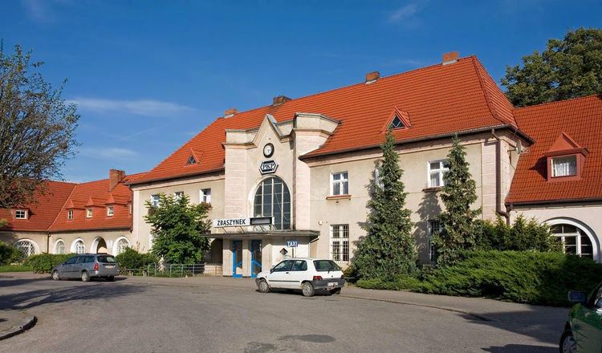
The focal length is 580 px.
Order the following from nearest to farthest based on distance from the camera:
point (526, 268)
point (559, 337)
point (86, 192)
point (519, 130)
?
point (559, 337), point (526, 268), point (519, 130), point (86, 192)

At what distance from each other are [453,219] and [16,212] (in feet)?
145

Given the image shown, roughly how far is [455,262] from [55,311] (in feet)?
48.4

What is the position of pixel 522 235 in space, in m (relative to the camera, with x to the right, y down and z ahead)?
(8.65, 2.30, 22.73)

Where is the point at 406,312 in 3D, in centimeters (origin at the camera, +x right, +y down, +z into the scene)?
(309, 398, 1708)

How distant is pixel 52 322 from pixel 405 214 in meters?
16.1

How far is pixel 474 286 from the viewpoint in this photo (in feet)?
71.9

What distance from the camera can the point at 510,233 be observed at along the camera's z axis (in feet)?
75.8

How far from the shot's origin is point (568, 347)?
8.78 m

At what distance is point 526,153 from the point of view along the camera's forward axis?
27.5 metres

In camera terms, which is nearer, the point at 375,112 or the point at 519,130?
the point at 519,130

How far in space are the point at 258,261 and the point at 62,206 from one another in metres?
32.1

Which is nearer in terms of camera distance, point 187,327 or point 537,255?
point 187,327

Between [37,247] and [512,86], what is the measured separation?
4331 centimetres

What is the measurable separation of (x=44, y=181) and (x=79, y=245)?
36071mm

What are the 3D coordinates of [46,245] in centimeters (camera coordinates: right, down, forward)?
(-2384, 642, 5456)

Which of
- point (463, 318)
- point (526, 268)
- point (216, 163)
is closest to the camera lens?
point (463, 318)

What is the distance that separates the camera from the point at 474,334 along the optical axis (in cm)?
1294

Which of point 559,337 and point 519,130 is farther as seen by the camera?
point 519,130

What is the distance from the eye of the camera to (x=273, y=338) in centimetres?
1173

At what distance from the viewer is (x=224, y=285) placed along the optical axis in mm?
28312

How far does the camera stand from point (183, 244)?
35.6 m

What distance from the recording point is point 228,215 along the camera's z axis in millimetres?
35344
